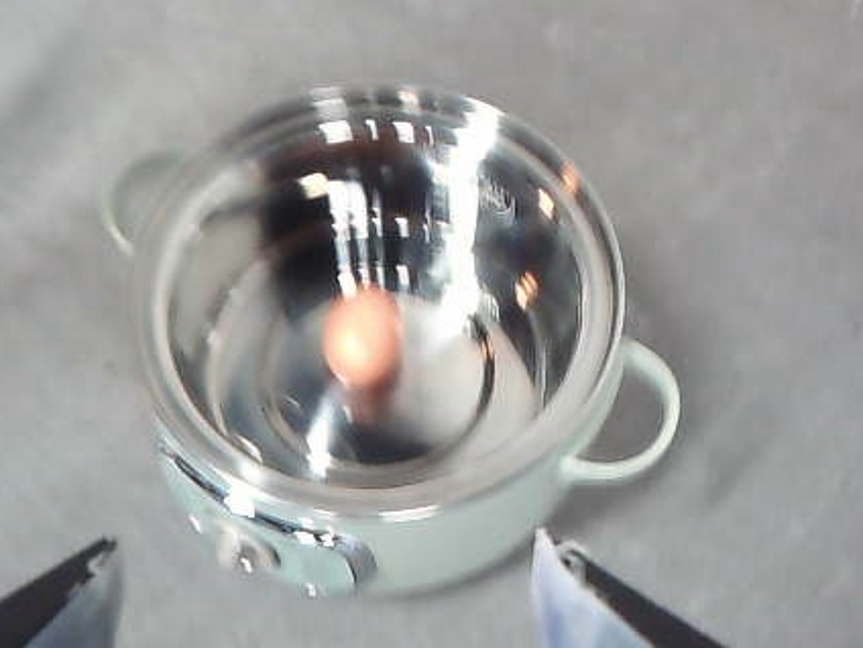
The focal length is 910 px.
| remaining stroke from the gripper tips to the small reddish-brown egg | 336 mm |
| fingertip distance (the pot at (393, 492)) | 260 mm |
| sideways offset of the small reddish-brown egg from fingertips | 10 mm to the right |
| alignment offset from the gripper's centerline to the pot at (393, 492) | 21 mm to the right / 112 mm down |
